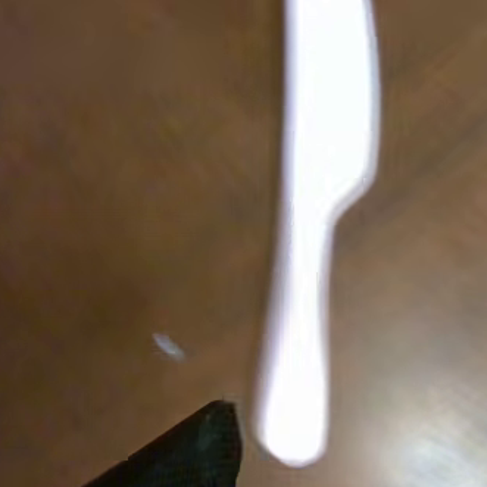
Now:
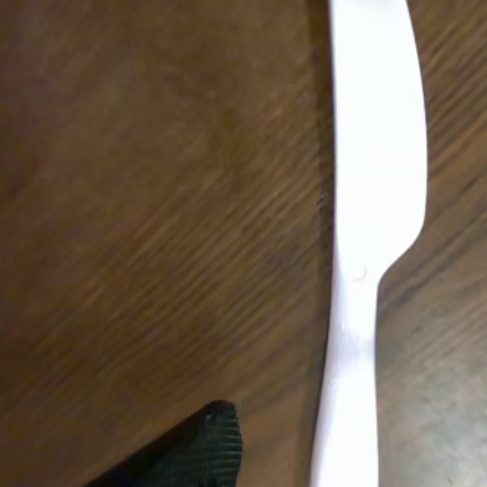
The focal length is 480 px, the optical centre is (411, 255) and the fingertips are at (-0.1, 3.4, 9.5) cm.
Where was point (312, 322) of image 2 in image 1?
[258, 257]
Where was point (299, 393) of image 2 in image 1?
[244, 325]
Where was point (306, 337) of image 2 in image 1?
[250, 267]
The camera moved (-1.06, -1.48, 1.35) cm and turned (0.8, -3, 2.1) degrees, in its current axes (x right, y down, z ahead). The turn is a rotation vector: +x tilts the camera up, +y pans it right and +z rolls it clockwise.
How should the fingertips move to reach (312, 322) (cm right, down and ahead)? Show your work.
In image 1: (258, 257)
Lens distortion: small
Corrected for the turn = (258, 257) rotated by (-0.8, 3, -2.1) degrees = (286, 269)
Shift in y = 269 - 322 = -53 px
Pixels from centre = 269 - 255 = 14 px
Depth = (focal length * move down - pixels from centre * move ahead) / shift = (480 * (-1.48) - 14 * 1.35) / (-53) = (-710.4 - 18.9) / (-53) = -729.3 / (-53) = 13.8 cm
Right of the camera = (x - centre x) * depth / focal length = (312 - 411) * 13.8 / 480 = -2.8 cm
Down from the camera = (y - centre y) * depth / focal length = (322 - 255) * 13.8 / 480 = 1.9 cm
From the fingertips = (right, down, depth) - fingertips = (-2.8, 1.9, 13.8) - (-0.1, 3.4, 9.5) = (-2.7, -1.5, 4.3) cm
Is that point where the fingertips would close? no
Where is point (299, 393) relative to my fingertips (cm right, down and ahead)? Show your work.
In image 1: (244, 325)
Lens distortion: small
Corrected for the turn = (244, 325) rotated by (-0.8, 3, -2.1) degrees = (274, 336)
Shift in y = 336 - 393 = -57 px
Pixels from centre = 336 - 255 = 81 px
Depth = (focal length * move down - pixels from centre * move ahead) / shift = (480 * (-1.48) - 81 * 1.35) / (-57) = (-710.4 - 109.35) / (-57) = -819.75 / (-57) = 14.4 cm
Right of the camera = (x - centre x) * depth / focal length = (299 - 411) * 14.4 / 480 = -3.4 cm
Down from the camera = (y - centre y) * depth / focal length = (393 - 255) * 14.4 / 480 = 4.1 cm
From the fingertips = (right, down, depth) - fingertips = (-3.4, 4.1, 14.4) - (-0.1, 3.4, 9.5) = (-3.3, 0.7, 4.9) cm
Is that point where the fingertips would close? no
